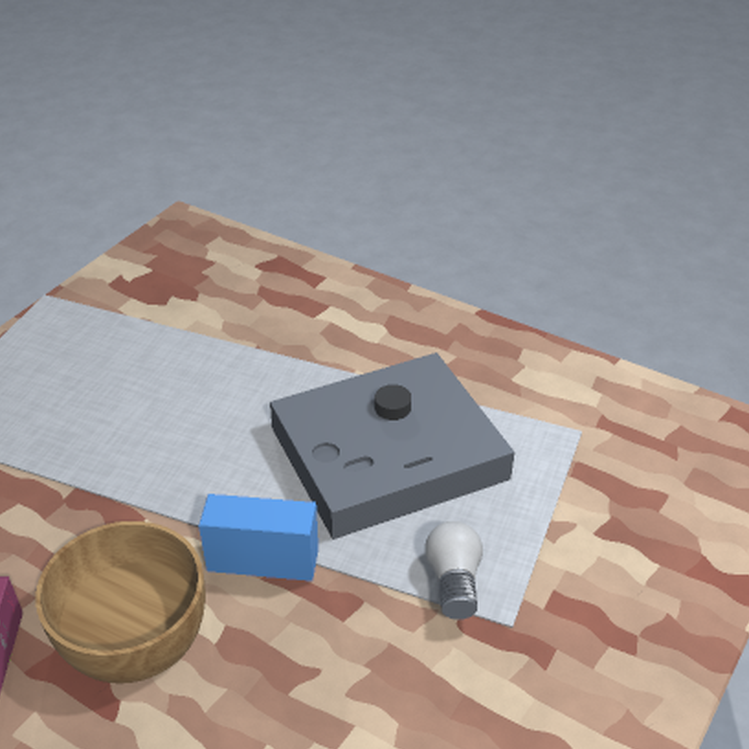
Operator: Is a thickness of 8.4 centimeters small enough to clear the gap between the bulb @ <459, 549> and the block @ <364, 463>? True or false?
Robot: False.
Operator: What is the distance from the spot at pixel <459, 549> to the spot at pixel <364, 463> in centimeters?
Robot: 11.8
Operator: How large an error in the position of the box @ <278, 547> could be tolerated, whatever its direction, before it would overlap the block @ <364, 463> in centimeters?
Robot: 1.4
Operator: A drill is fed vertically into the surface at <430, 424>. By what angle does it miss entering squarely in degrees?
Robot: 0
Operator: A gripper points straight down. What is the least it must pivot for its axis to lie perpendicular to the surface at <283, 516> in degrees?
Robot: 0
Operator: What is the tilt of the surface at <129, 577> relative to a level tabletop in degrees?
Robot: 0
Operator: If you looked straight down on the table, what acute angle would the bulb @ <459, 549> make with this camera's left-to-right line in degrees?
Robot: 89
